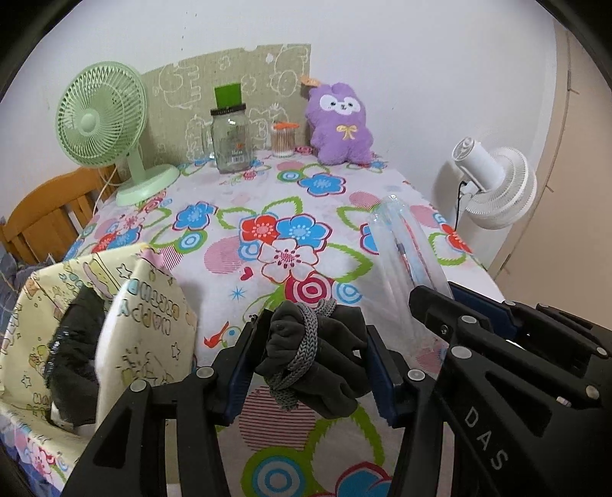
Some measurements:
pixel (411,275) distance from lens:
13.1 cm.
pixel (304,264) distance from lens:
25.9 cm.
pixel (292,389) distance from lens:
9.1 cm.
